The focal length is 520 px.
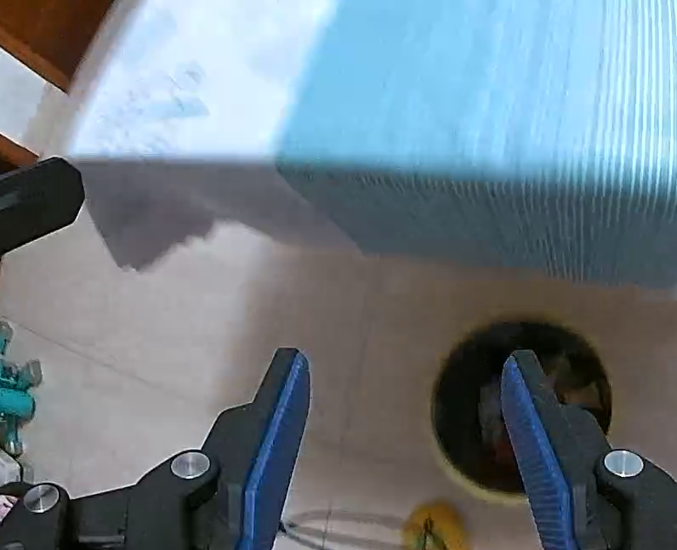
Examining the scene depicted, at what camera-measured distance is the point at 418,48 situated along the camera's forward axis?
269 mm

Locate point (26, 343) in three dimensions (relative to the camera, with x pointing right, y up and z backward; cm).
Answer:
(-100.3, -23.3, -145.6)

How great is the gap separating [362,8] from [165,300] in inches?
40.44

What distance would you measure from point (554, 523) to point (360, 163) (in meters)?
0.22

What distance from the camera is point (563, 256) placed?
274 mm

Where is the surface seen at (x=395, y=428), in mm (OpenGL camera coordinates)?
(95, -268, -878)

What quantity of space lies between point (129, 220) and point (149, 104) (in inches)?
4.89

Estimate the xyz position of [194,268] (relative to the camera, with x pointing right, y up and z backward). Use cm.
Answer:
(-33.5, 1.3, -118.6)

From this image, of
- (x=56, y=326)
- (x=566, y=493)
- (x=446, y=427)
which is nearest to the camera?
(x=566, y=493)

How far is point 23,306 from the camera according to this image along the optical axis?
1.51 meters

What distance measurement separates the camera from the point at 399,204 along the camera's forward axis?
11.18 inches

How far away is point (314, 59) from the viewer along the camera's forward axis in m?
0.30

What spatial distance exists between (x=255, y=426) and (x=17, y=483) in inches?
63.02

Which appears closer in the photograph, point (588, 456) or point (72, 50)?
point (588, 456)

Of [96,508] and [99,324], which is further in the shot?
[99,324]

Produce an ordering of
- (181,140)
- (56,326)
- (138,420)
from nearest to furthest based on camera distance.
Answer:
(181,140), (138,420), (56,326)

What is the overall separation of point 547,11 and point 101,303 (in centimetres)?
133.2

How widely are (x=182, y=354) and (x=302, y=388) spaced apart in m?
1.09

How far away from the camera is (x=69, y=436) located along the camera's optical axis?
49.71 inches

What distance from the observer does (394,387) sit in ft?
2.96

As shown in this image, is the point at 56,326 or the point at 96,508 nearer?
the point at 96,508

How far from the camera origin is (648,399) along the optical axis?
692 mm

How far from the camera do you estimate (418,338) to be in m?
0.91
